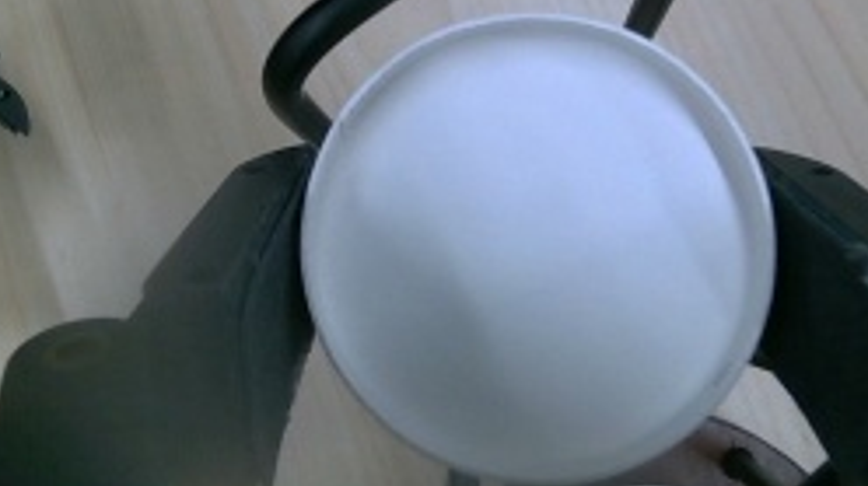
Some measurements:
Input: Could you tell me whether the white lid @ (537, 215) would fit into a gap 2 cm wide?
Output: no
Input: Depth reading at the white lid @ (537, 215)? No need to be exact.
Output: 8 cm from the camera.
